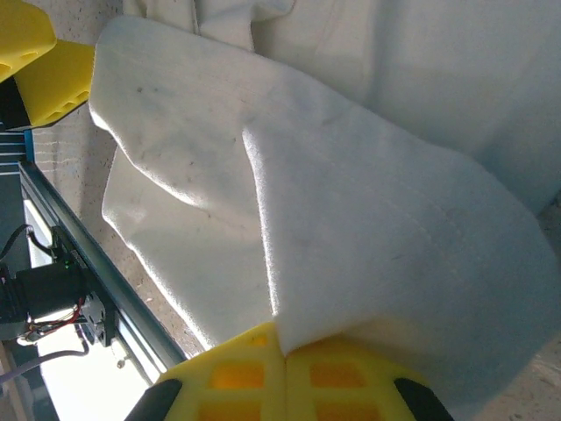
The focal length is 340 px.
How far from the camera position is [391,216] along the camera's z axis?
101mm

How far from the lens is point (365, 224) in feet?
0.327

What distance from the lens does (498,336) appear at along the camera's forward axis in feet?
0.324

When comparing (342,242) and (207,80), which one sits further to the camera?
(207,80)

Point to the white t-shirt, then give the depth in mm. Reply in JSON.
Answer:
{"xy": [351, 228], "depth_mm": 99}

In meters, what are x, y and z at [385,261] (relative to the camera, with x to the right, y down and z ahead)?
(0.028, 0.013, 0.091)

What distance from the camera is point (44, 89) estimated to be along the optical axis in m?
0.208

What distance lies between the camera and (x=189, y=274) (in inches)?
7.54

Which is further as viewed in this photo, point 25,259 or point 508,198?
point 25,259

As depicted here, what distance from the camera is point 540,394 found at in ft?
0.362

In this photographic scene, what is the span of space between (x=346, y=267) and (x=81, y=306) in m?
0.446

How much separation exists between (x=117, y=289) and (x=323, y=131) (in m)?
0.331

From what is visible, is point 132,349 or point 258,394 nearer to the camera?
point 258,394

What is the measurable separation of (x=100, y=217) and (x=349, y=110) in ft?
1.071

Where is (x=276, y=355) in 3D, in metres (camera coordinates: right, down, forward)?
(-0.001, 0.030, 0.073)

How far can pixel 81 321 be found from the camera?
0.452 m

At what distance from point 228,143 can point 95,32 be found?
0.764 feet

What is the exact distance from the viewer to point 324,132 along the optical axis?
0.129 m
